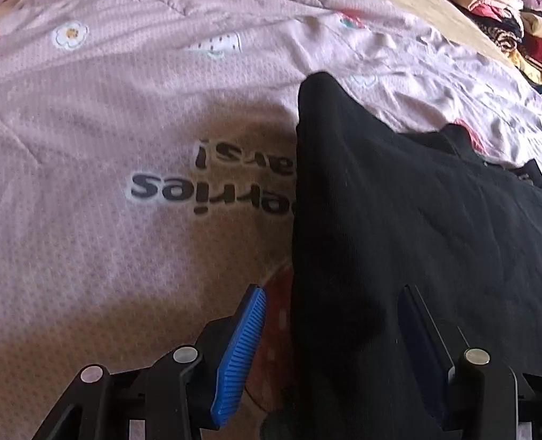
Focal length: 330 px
<question>Let me know the depth of the pink strawberry quilt at [63, 152]. I need it in mm. Roughly is fine.</question>
<answer>approximately 167 mm</answer>
<question>Is the surface at [123, 347] less than 200 mm from the camera?</question>
<answer>yes</answer>
<question>Which is closer to where the photo was taken from, the surface at [131, 17] or the surface at [148, 256]?</question>
<answer>the surface at [148, 256]</answer>
<question>Is the surface at [513, 19] nearer the camera than the surface at [254, 67], or is it the reverse?</question>
<answer>the surface at [254, 67]</answer>
<question>Tell me the distance from the viewpoint to the surface at [59, 205]. I need it in mm. Roughly is fine.</question>
<answer>approximately 152 mm</answer>
<question>Camera-to-surface at [388, 403] range in mm? Roughly is fine.</question>
<answer>approximately 108 mm</answer>
<question>How far is the surface at [148, 256] located from the pink strawberry quilt at [63, 152] in mm? Roughly is fine.</question>
<answer>approximately 89 mm</answer>
